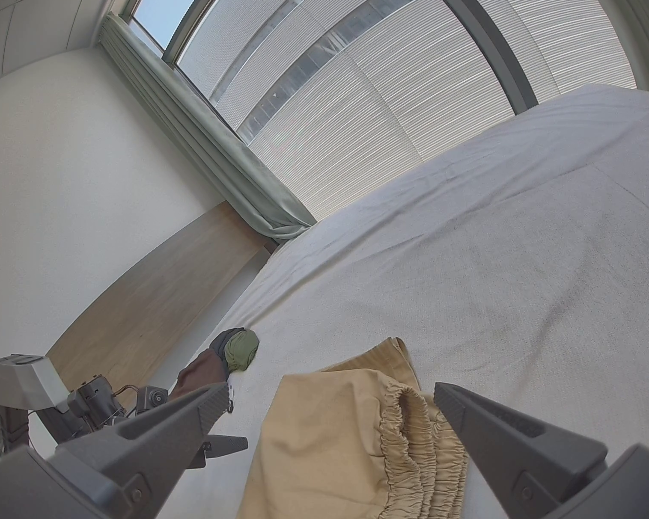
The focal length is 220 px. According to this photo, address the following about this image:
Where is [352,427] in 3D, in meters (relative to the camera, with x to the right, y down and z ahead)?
(0.027, 0.165, 0.183)

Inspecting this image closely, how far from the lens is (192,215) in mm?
1200

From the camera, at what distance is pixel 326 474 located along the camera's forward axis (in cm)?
15.9

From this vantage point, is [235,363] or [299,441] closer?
[299,441]

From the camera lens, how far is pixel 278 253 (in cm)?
134.0

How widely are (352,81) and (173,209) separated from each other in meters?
1.183

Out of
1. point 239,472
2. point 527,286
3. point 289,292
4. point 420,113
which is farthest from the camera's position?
point 420,113

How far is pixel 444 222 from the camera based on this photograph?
16.29 inches

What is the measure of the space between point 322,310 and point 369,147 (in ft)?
3.252

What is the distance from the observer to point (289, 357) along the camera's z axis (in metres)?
0.398

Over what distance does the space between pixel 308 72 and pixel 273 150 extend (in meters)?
0.490

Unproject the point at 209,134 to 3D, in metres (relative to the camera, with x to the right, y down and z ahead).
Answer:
(-0.675, -0.739, 1.134)

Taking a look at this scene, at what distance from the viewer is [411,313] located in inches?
11.34

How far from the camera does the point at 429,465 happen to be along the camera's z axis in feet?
0.390

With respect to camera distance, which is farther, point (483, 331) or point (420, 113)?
point (420, 113)

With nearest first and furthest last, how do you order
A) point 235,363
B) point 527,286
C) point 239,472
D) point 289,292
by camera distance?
point 527,286 → point 239,472 → point 235,363 → point 289,292

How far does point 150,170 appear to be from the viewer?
1083 millimetres

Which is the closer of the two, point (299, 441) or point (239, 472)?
point (299, 441)

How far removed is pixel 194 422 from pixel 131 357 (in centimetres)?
103.2

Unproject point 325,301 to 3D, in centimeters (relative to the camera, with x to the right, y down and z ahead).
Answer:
(0.1, 9.3, 48.1)

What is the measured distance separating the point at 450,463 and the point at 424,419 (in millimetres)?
46

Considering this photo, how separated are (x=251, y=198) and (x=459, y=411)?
4.598 ft

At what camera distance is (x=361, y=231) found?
0.681 m
